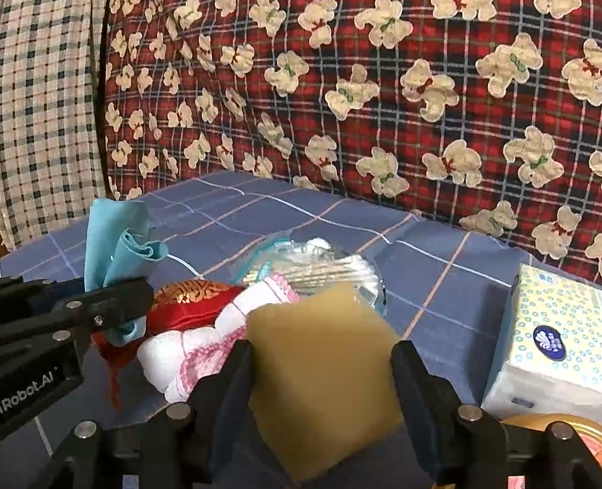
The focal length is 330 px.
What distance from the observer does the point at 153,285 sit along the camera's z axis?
274 millimetres

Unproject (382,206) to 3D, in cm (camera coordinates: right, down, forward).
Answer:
(11.3, -5.3, 44.3)

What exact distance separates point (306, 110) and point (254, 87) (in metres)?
0.11

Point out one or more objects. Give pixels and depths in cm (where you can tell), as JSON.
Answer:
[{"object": "tissue pack", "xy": [558, 344], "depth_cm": 14.2}, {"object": "pink lid", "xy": [601, 450]}, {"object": "red embroidered pouch", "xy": [189, 301], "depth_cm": 18.4}, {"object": "green-and-cream checked fabric", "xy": [45, 109]}, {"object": "tan sponge", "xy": [323, 376], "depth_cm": 10.8}, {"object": "white-and-pink towel", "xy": [195, 354], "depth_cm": 14.8}]

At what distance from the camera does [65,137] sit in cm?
71.4

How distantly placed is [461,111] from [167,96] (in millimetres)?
621

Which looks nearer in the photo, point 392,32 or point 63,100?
point 392,32

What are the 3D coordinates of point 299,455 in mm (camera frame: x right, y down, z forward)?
(-1, 76, 101)

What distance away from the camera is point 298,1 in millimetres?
372

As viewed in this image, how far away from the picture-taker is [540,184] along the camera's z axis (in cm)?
30.5

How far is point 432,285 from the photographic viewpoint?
11.46 inches

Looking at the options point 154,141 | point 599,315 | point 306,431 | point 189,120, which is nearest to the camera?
point 306,431

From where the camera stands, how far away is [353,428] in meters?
0.10

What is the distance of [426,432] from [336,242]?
0.29 metres

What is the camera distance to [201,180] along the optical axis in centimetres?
55.6

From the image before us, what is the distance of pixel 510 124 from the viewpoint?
29.7cm

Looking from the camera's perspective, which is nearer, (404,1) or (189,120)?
(404,1)

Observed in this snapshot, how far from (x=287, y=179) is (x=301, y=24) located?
26.4 centimetres
